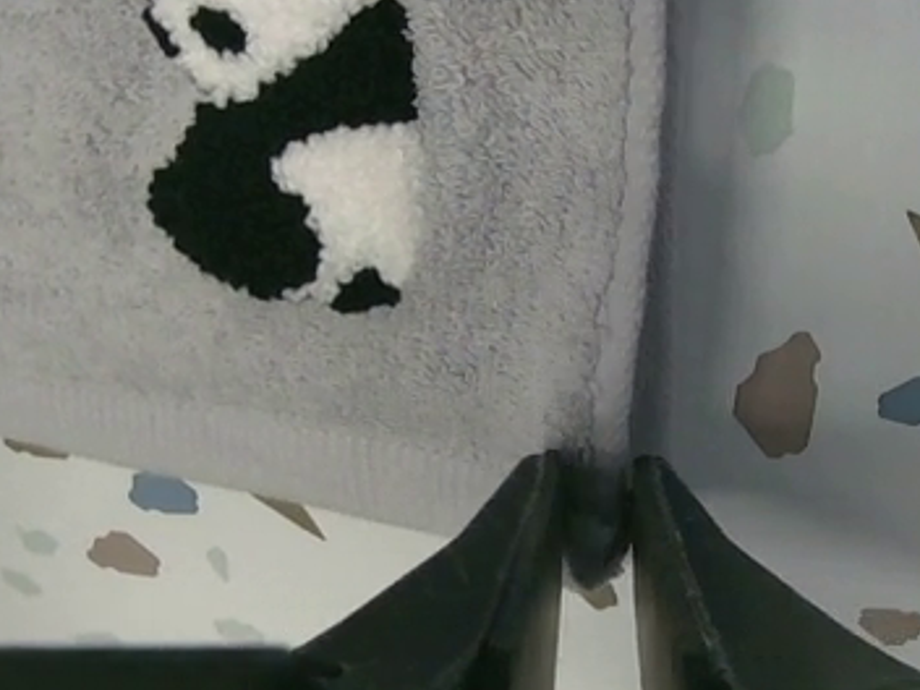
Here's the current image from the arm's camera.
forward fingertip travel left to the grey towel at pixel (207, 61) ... 44 millimeters
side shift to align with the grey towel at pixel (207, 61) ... left 55 millimeters
